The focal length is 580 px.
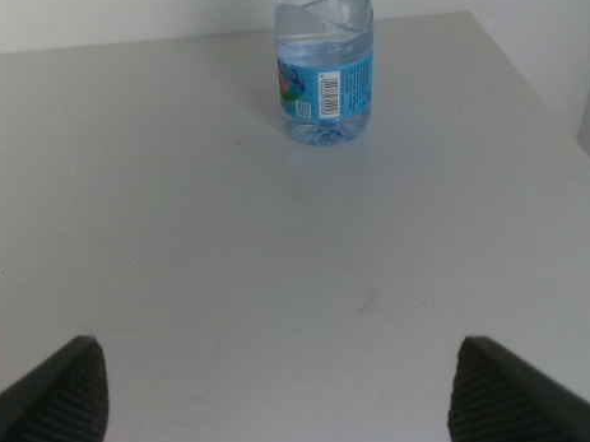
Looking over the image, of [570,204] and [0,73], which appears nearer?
[570,204]

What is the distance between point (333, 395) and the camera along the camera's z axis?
0.260 metres

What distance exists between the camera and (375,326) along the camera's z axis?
0.290 meters

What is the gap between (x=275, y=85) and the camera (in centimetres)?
50.0

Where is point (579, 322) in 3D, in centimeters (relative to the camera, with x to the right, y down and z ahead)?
(13.4, 4.8, 28.5)

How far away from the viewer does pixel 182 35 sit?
60.3 cm

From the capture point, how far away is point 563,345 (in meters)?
0.275

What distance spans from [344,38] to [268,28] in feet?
0.848

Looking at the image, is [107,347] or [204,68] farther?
[204,68]

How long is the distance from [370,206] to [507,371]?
0.264 m

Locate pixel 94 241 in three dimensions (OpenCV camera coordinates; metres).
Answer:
(-0.125, 0.013, 0.354)

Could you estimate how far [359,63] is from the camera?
37.5cm

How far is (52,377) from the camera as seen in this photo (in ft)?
0.301

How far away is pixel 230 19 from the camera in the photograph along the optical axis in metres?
0.595

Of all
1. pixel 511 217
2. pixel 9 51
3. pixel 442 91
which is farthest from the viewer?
pixel 9 51

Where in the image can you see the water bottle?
(325, 69)

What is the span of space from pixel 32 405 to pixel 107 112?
43.9 cm

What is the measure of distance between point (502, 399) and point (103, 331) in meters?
0.239
